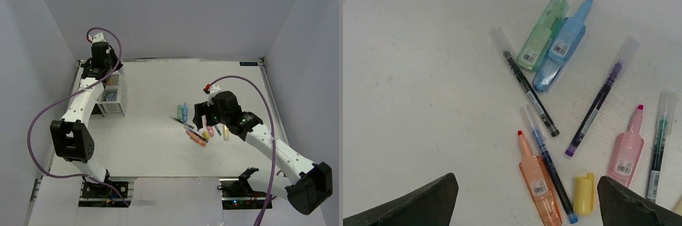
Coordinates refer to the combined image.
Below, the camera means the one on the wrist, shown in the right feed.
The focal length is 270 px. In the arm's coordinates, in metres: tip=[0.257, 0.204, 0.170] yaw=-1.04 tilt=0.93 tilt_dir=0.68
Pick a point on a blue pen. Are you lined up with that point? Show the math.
Blue pen: at (551, 171)
Spot straight below the gripper: (556, 171)
Offset right in the image ≈ -0.006 m
Offset up in the image ≈ 0.000 m
Image right, in the arm's axes = (cos(yaw), sin(yaw)) = (cos(-1.04), sin(-1.04)) = (0.506, -0.862)
Image up, in the arm's axes = (-sin(yaw), cos(yaw)) = (0.862, 0.506)
Move = offset right · image right + offset up · image up = -0.006 · (0.506, -0.862) + 0.000 · (0.862, 0.506) = (-0.003, 0.005) m
Goal = tip + move = (0.257, 0.204) + (-0.003, 0.005) = (0.254, 0.209) m
Distance to move = √((-0.003)² + 0.005²) = 0.006 m
Lined up (within 0.02 m)? 0.006 < 0.02, so yes
